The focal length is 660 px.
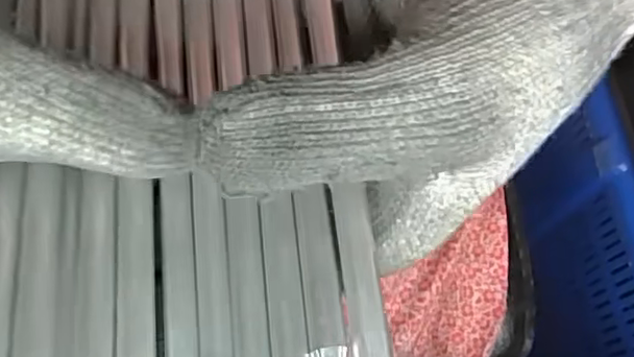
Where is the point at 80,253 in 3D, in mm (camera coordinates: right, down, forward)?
(-58, 18, 164)

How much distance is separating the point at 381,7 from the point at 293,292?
0.264ft

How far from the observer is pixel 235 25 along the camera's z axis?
0.197 metres

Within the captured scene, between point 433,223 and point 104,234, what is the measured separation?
82 millimetres

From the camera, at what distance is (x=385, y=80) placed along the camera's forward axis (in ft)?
0.443

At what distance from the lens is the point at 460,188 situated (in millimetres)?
160

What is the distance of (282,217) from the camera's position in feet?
0.552

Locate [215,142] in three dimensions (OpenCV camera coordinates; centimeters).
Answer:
(-2.2, -0.8, 14.5)

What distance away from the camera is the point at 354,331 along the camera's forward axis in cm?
15.2

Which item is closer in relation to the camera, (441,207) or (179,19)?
(441,207)

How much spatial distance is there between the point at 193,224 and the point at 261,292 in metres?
0.028

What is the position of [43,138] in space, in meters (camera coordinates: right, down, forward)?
(-0.064, -0.009, 0.158)

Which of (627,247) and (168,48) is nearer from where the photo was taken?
(168,48)

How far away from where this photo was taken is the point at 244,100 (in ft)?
0.466

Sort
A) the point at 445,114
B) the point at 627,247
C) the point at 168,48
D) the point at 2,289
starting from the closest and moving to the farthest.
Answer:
1. the point at 445,114
2. the point at 2,289
3. the point at 168,48
4. the point at 627,247

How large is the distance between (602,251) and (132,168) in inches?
21.76

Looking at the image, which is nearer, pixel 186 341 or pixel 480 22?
pixel 480 22

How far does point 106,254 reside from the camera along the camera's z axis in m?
0.165

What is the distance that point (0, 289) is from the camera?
0.157 meters

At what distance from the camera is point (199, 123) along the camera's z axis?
0.146m

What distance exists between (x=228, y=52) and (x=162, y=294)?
72mm

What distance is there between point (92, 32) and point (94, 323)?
0.090 metres

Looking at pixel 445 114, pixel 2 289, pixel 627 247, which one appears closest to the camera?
pixel 445 114
